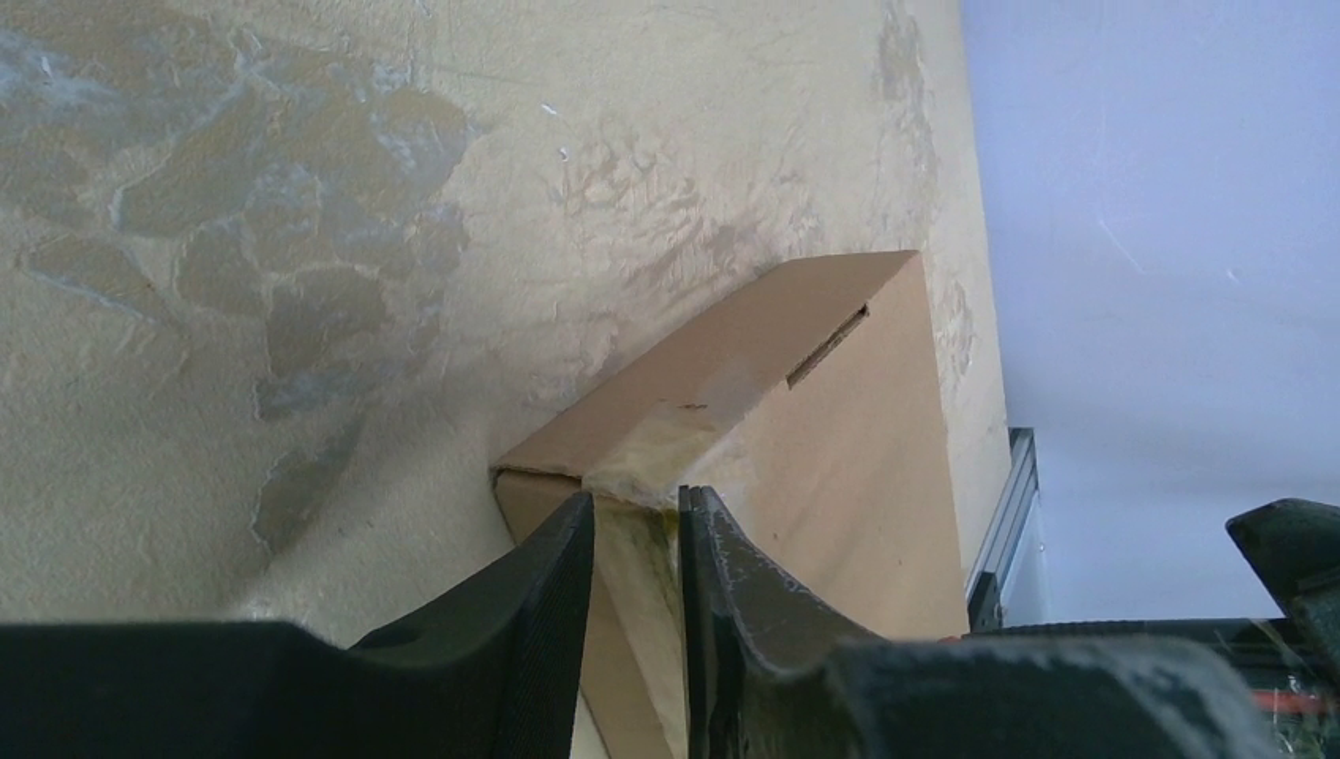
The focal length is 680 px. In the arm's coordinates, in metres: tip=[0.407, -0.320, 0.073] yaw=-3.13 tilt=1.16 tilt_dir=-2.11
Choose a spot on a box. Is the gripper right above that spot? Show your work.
Box: at (854, 443)
Going straight down, the gripper lands at: (627, 495)
Offset right in the picture ≈ 0.099 m
Offset up in the picture ≈ 0.010 m
Picture right, in the arm's axes = (cos(yaw), sin(yaw)) = (cos(-3.13), sin(-3.13)) = (-1.000, -0.012)
Picture up, in the arm's axes = (-sin(yaw), cos(yaw)) = (0.012, -1.000)
Move = offset right · picture right + offset up · picture up = 0.099 · (-1.000, -0.012) + 0.010 · (0.012, -1.000) = (-0.099, -0.011) m
Goal = tip + move = (0.407, -0.320) + (-0.099, -0.011) = (0.308, -0.331) m
Length of the move = √((-0.099)² + (-0.011)²) = 0.100 m
Lined up (within 0.02 m)? 0.100 ≥ 0.02, so no
